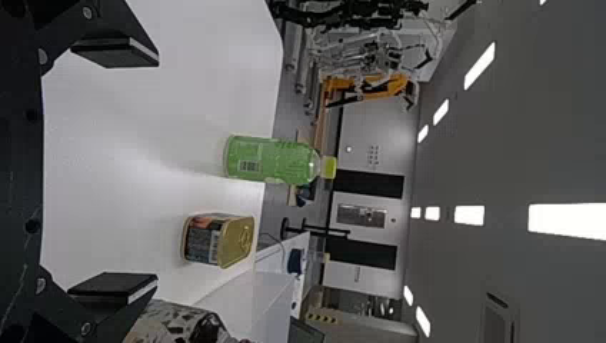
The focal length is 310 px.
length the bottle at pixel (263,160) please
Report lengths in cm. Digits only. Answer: 15.2
